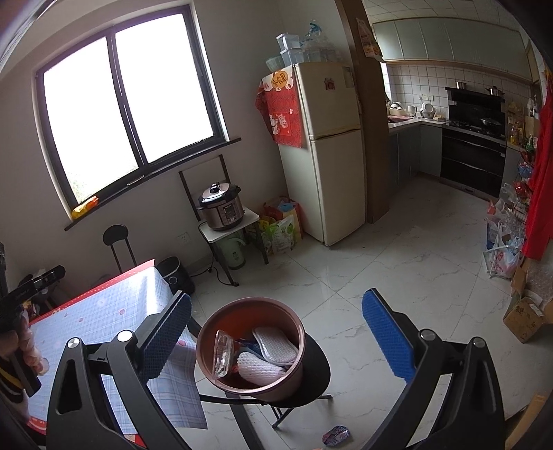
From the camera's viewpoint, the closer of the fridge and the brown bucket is the brown bucket.
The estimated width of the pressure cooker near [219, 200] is 28 cm.
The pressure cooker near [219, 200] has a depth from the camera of 127 cm.
